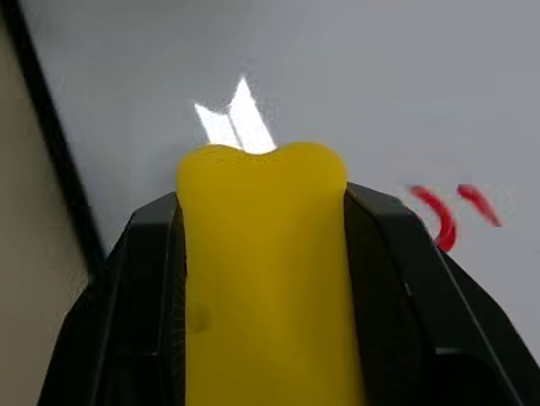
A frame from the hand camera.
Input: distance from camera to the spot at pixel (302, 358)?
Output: 8.2 centimeters from the camera.
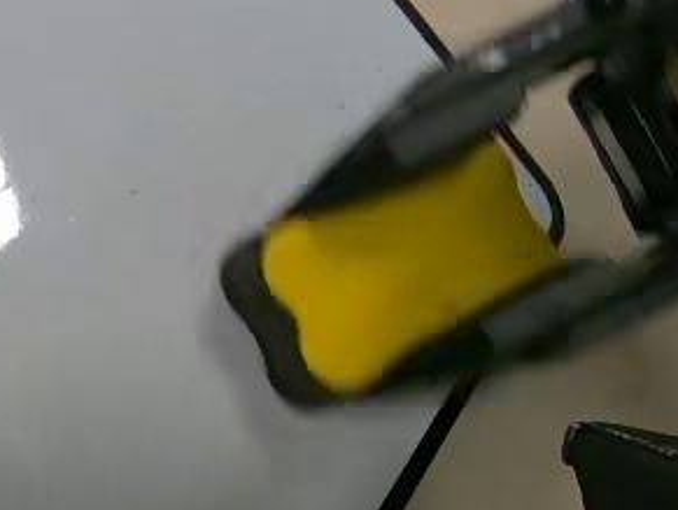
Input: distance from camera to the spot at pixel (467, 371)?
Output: 17.0 centimeters from the camera.
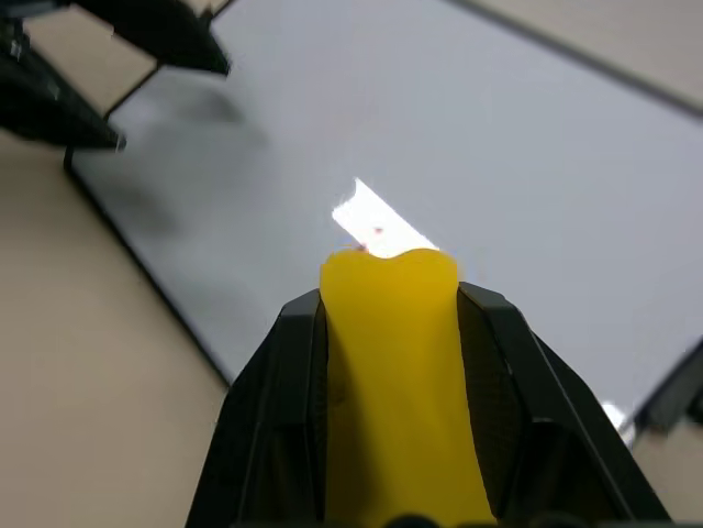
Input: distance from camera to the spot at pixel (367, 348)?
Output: 9.1 centimeters from the camera.
